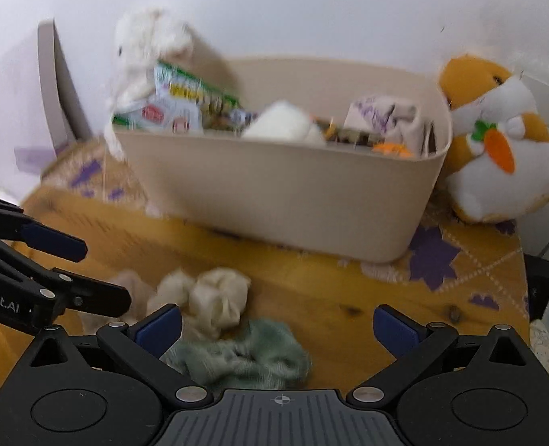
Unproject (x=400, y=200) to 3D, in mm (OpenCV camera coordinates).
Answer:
(81, -15, 180)

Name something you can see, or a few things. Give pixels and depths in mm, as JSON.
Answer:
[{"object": "beige bin", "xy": [284, 197], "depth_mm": 213}, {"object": "orange plush hamster", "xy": [497, 145], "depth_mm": 202}]

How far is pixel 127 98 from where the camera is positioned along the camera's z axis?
0.310 metres

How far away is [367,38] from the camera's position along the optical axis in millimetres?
278

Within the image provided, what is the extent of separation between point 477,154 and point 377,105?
0.117 m

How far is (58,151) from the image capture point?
543mm

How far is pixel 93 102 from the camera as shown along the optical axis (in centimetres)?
53.7

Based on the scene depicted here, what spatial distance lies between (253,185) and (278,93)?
202mm

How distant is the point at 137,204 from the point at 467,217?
0.370m

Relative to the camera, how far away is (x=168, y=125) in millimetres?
253

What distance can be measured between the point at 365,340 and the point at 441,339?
137mm

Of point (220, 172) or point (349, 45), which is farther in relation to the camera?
point (349, 45)

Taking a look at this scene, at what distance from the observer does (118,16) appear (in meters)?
0.363

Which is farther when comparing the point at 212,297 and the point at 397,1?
the point at 397,1

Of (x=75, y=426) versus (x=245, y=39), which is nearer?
(x=75, y=426)

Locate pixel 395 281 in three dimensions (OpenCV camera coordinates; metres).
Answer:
(0.100, 0.048, 0.233)

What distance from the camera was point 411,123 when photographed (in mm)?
261

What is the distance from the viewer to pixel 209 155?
0.205 metres
